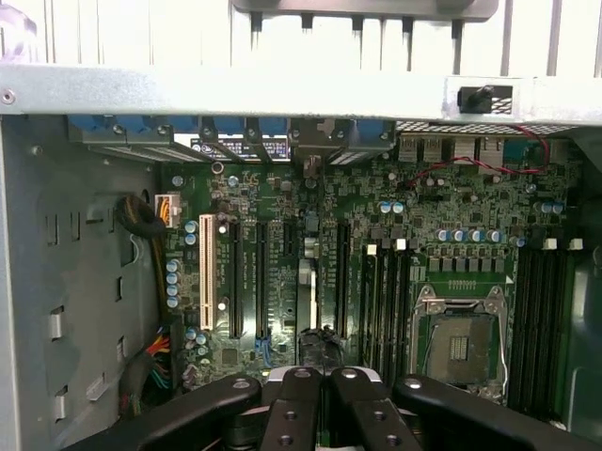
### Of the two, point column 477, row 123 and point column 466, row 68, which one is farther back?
Point column 466, row 68.

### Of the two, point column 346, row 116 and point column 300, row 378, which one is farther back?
Point column 346, row 116.

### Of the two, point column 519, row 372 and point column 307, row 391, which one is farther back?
Point column 519, row 372.

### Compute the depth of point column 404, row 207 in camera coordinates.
28 centimetres.

